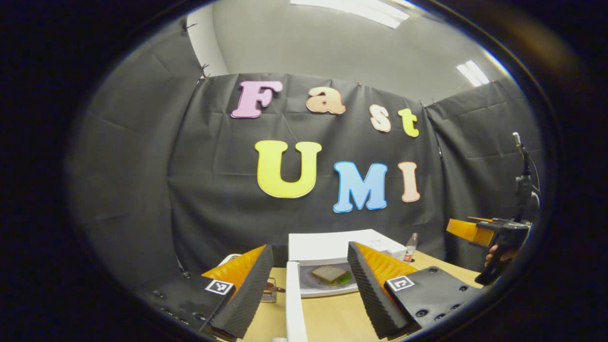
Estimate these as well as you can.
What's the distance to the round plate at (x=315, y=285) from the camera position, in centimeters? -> 49.1 cm
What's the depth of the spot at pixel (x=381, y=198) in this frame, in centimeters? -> 83.4 cm
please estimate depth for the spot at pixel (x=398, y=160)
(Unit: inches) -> 36.4 in
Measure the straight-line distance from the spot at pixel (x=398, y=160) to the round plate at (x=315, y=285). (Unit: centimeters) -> 96.0 cm
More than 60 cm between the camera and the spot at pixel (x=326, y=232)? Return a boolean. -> True
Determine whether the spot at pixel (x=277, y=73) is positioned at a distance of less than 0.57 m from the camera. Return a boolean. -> False
